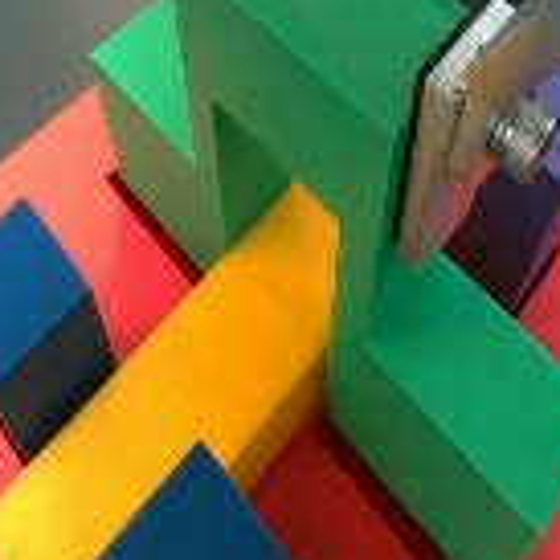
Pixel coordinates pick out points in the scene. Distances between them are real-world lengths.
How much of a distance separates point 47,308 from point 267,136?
0.06 meters

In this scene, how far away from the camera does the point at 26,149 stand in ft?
0.80

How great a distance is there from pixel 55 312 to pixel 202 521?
5.3 centimetres

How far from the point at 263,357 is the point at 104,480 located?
4.8 centimetres

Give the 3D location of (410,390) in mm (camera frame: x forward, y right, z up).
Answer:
(152, 31, -20)

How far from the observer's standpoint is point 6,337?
15.0 centimetres

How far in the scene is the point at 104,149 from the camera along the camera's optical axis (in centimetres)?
24.3

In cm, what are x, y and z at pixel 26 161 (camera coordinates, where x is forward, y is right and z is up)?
(24.0, -9.6, 3.4)

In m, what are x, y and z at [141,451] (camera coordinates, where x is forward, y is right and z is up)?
(0.167, -0.036, -0.033)

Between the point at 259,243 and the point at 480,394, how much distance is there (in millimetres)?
74

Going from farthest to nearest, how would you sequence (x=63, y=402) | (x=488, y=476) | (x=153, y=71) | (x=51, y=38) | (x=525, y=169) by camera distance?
(x=51, y=38) > (x=153, y=71) > (x=63, y=402) > (x=488, y=476) > (x=525, y=169)

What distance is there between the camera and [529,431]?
14.8cm

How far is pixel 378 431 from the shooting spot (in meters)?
0.18

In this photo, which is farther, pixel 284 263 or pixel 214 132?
pixel 284 263

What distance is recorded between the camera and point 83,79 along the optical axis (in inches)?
13.01

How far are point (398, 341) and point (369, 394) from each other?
1.7 cm

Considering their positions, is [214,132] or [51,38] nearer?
[214,132]

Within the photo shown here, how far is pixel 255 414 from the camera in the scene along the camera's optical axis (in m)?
0.17

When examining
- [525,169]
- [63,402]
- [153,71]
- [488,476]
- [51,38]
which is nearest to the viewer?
[525,169]

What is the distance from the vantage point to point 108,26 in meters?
0.35

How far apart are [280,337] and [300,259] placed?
2.1 cm

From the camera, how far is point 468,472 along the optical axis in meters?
0.15

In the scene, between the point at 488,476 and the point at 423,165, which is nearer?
the point at 423,165
